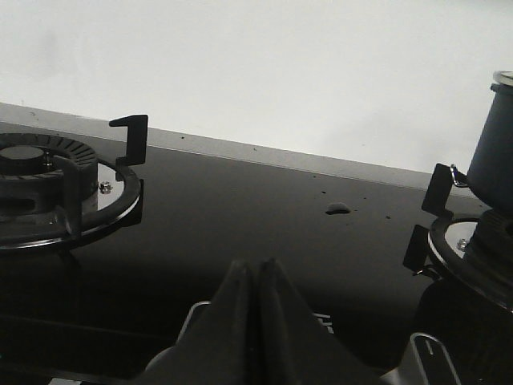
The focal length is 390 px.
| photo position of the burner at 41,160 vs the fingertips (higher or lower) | higher |
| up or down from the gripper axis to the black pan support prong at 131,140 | down |
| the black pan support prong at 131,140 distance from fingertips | 301 millimetres |
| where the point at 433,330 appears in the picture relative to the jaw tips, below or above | below |
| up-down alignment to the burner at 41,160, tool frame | 28 millimetres down |
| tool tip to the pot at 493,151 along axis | 183 millimetres |
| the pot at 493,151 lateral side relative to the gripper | right |
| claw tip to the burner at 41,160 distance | 268 millimetres |
